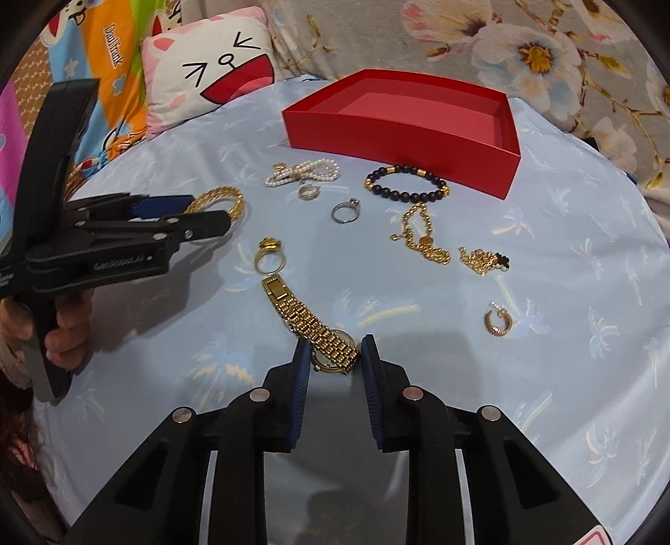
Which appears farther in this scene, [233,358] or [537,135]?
[537,135]

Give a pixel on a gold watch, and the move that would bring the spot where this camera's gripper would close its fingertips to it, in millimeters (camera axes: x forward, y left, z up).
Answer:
(310, 323), offset (5, 15, 15)

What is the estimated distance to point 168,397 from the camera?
0.113 m

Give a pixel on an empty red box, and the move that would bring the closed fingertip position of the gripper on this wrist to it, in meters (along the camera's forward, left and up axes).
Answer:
(398, 138), offset (0.074, -0.055, 0.165)

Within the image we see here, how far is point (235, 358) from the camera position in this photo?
5.02 inches

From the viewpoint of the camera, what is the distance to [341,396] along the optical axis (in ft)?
0.374

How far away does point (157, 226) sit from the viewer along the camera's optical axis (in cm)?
11.1

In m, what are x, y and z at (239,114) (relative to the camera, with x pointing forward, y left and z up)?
(0.399, 0.187, 0.322)

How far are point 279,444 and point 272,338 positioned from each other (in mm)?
75

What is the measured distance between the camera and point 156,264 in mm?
104

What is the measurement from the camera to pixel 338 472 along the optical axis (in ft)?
0.302

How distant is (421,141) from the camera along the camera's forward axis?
19.4 centimetres

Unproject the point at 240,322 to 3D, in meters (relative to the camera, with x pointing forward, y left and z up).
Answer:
(0.141, 0.055, -0.023)

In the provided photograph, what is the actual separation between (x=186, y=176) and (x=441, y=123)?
1.103 ft

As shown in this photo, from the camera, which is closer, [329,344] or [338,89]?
[329,344]

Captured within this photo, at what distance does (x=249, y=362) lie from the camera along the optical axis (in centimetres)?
12.6

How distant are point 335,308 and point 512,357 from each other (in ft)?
0.347

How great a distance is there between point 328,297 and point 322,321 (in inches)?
0.62

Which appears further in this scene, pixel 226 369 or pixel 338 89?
pixel 338 89
